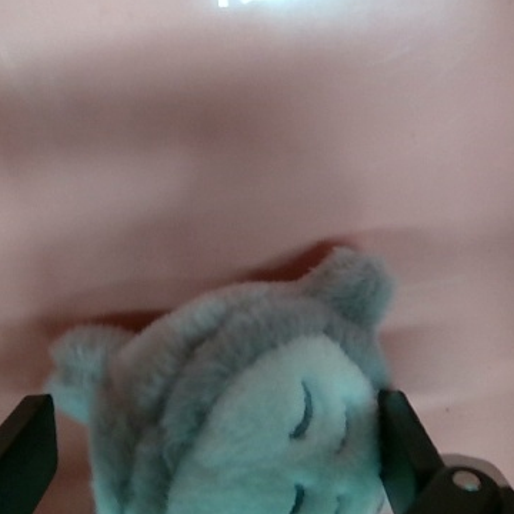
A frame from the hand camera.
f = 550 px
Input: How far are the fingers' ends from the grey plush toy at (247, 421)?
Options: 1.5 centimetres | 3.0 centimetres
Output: 3.0 centimetres
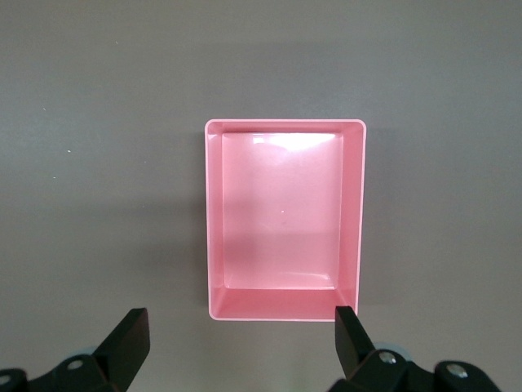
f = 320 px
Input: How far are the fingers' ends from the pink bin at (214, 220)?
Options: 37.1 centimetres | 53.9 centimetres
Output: 37.1 centimetres
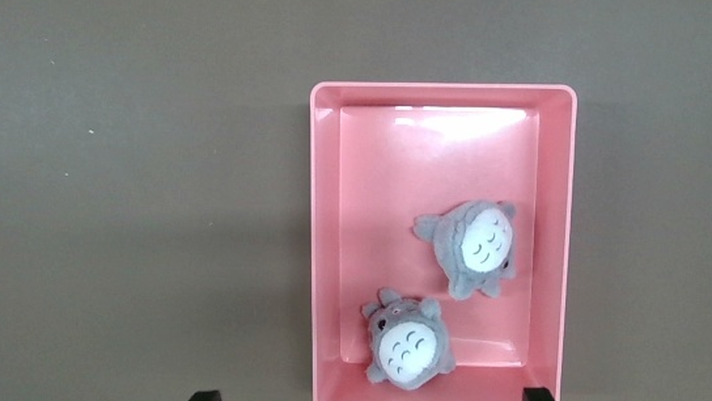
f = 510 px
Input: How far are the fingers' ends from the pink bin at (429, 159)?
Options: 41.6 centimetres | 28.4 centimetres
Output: 41.6 centimetres
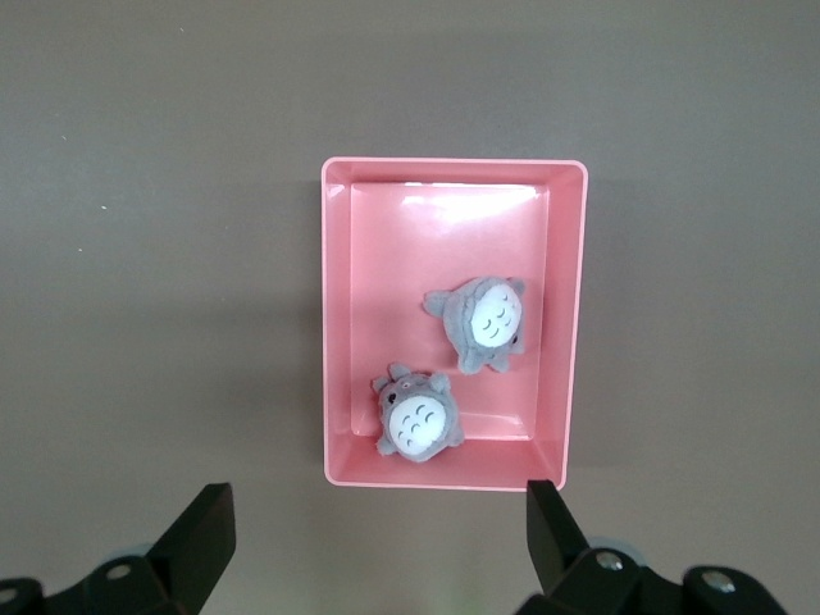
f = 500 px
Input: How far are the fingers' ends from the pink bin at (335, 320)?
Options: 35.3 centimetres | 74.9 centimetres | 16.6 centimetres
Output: 35.3 centimetres
